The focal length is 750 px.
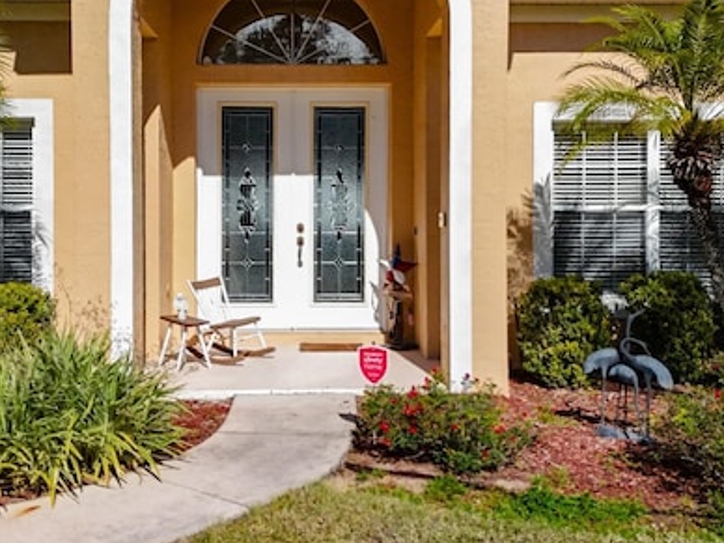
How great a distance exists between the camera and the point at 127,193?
6.59 metres

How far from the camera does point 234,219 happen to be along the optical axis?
8.95 meters

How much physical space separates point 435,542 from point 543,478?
1.31 meters

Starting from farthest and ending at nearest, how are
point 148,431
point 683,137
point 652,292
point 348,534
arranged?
1. point 652,292
2. point 683,137
3. point 148,431
4. point 348,534

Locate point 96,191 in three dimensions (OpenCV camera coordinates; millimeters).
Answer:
(-2401, -723, 6567)

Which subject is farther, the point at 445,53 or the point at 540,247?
the point at 540,247

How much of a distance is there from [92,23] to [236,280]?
11.7 feet

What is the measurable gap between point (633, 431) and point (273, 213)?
4651 millimetres

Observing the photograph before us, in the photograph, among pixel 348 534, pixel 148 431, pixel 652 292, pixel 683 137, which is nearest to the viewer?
pixel 348 534

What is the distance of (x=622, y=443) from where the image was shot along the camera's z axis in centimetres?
601

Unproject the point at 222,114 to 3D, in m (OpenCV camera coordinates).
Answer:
(-1.68, -1.89, 8.83)

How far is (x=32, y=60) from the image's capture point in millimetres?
7554

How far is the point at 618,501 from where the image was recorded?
4894 millimetres

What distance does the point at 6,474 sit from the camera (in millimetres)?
4599

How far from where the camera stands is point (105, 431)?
4.90 metres

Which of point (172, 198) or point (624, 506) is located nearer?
point (624, 506)

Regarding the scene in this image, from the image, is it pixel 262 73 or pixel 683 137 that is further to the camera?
pixel 262 73

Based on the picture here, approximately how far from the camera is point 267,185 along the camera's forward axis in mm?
8916

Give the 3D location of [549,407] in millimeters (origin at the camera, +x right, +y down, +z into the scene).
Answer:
(1691, 1226, 7042)

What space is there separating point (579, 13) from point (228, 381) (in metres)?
5.33

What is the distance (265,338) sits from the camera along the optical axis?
895 cm

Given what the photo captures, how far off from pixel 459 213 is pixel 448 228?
195mm

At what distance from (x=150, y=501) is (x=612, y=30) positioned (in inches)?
264
